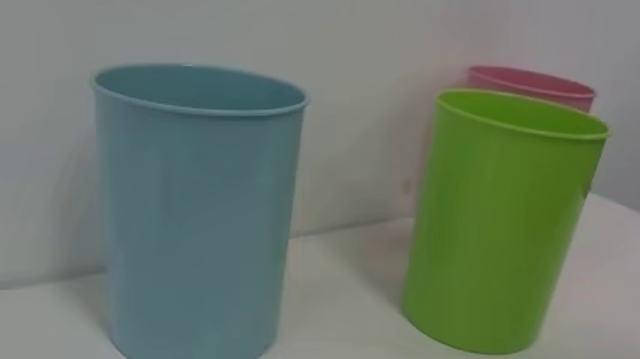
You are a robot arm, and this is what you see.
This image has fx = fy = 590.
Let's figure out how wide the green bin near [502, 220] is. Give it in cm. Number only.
14.6
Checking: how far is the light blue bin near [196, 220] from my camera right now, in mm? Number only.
429
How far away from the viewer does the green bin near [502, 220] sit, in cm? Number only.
51.7
